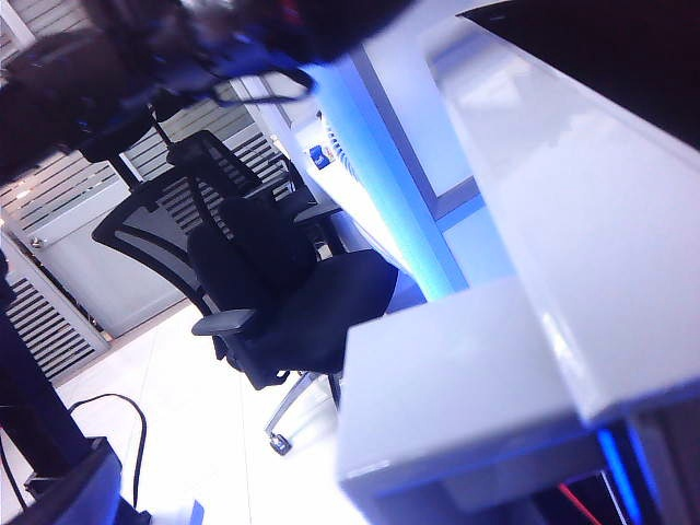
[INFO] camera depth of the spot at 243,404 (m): 1.93
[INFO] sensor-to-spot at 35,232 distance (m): 2.57
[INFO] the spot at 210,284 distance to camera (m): 1.32
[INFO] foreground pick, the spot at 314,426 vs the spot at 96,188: spot at 314,426
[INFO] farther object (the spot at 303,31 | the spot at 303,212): spot at 303,212
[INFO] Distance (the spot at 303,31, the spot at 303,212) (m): 1.37
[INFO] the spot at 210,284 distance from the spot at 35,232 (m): 1.79
